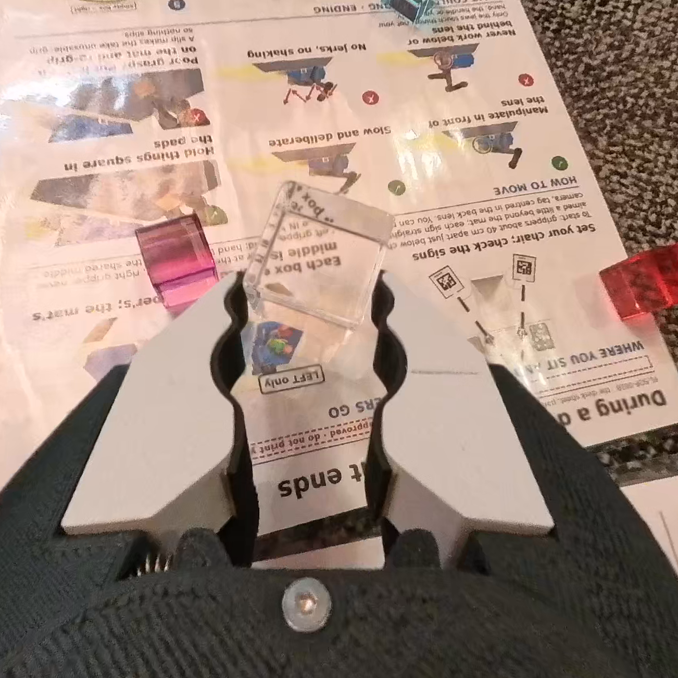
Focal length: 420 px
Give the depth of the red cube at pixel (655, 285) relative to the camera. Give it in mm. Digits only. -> 186
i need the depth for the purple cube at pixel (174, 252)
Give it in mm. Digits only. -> 156
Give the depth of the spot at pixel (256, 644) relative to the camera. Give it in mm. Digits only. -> 49
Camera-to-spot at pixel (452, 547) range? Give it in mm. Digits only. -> 68
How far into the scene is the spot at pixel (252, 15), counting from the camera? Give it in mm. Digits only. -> 208
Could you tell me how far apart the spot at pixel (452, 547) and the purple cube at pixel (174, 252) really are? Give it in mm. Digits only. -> 136
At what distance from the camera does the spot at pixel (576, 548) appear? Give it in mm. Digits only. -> 64
